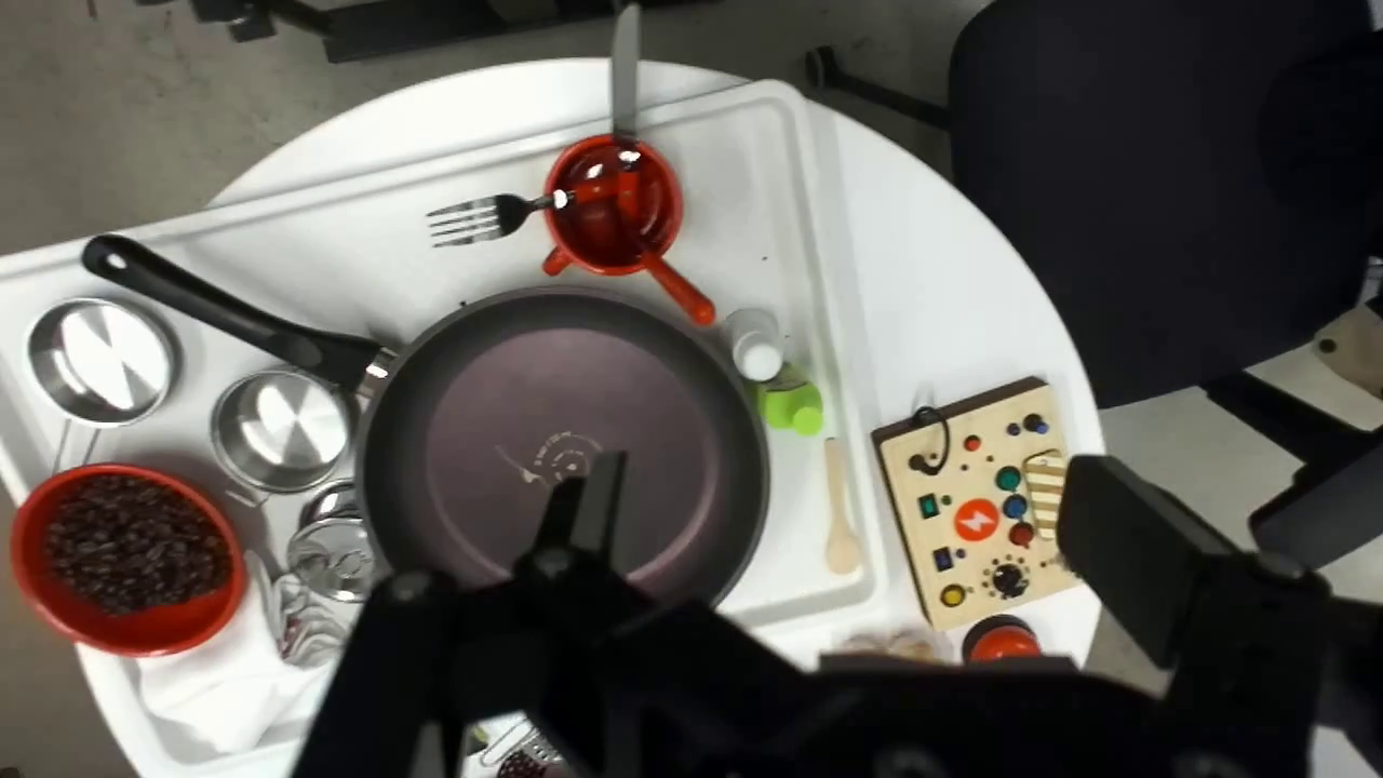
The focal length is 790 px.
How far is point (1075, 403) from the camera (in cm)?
68.0
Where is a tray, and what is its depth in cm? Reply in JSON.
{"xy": [319, 252], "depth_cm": 58.0}
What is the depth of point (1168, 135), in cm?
87.3
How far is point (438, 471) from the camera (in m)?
0.641
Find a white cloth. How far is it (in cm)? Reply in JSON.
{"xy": [223, 687], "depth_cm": 63.9}
